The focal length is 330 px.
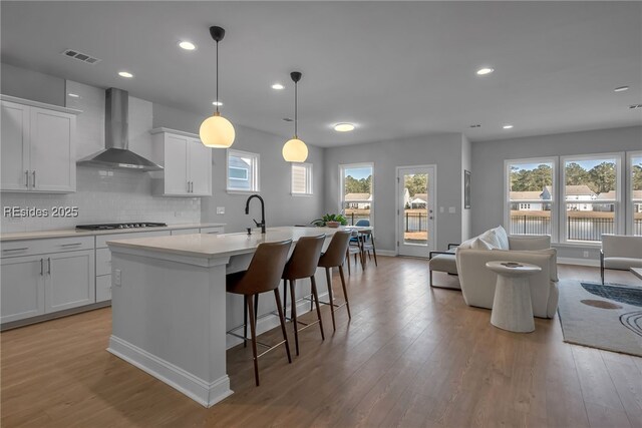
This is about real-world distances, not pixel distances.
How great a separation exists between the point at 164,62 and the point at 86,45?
673 millimetres

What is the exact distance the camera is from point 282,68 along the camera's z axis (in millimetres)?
3682

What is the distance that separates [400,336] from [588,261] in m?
5.85

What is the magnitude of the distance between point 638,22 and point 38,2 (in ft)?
15.9

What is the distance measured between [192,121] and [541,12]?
15.9 feet

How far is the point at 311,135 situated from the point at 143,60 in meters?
4.13

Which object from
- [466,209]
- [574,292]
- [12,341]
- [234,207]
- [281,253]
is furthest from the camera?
[466,209]

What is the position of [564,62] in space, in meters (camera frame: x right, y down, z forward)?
(2.63, -1.64, 3.54)

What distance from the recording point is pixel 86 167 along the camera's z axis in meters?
4.16

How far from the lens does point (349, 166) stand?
8.48 meters

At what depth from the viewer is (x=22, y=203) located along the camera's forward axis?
365cm

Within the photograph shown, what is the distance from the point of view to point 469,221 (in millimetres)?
7805

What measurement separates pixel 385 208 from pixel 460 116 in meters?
2.91

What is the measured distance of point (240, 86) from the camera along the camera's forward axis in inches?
167

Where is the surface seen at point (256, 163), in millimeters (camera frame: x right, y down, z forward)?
(-1320, -1023, 6676)

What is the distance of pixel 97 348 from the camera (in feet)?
9.18

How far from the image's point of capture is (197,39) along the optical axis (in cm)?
302

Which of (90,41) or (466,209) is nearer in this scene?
(90,41)

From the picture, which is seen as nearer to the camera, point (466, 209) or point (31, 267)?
point (31, 267)

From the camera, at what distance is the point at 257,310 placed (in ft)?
9.75

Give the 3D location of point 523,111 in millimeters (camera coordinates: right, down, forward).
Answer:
(3290, -1666, 5328)

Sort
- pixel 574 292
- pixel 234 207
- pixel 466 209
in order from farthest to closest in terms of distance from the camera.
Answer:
pixel 466 209 → pixel 234 207 → pixel 574 292

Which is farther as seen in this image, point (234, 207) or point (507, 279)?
point (234, 207)
